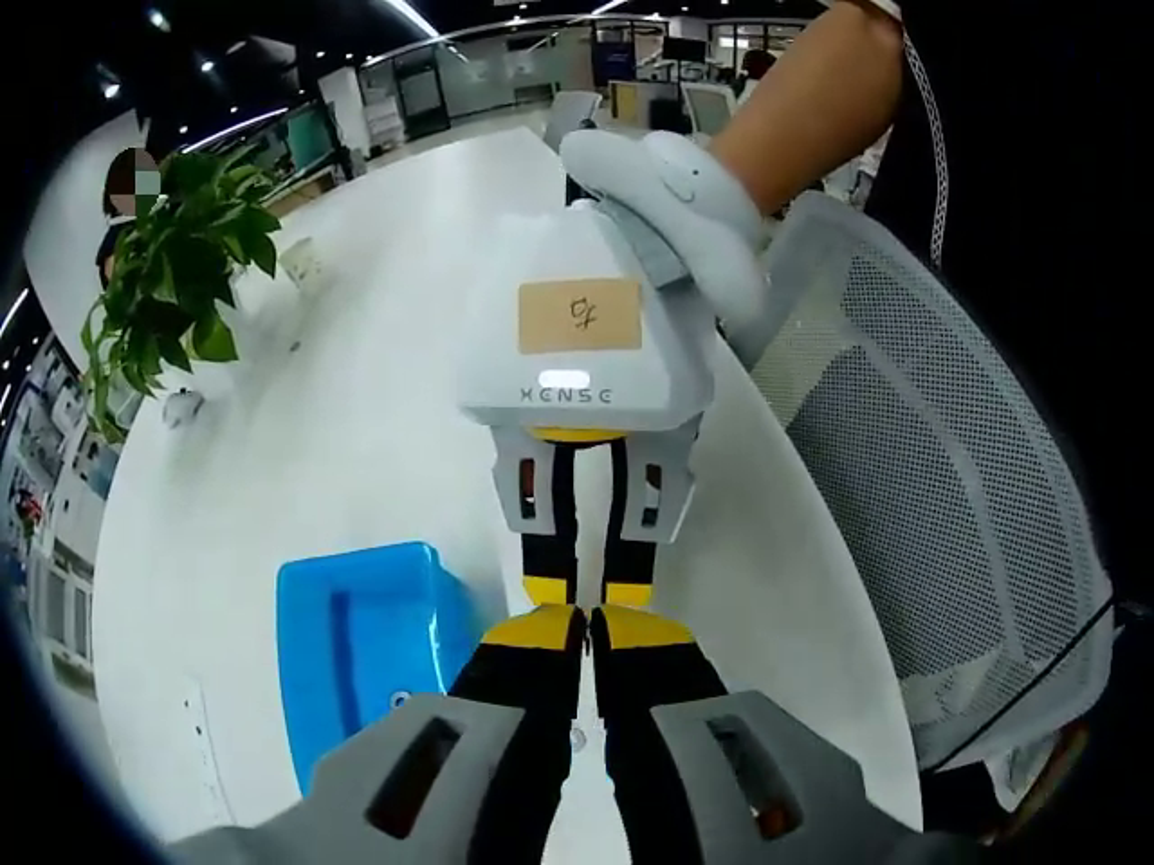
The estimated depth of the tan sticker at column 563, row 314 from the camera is 7.6 cm.
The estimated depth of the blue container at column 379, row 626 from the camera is 20.1 cm.
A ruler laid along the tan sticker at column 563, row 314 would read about 2.5 cm.
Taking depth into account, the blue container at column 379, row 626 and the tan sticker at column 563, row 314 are 23.6 cm apart.
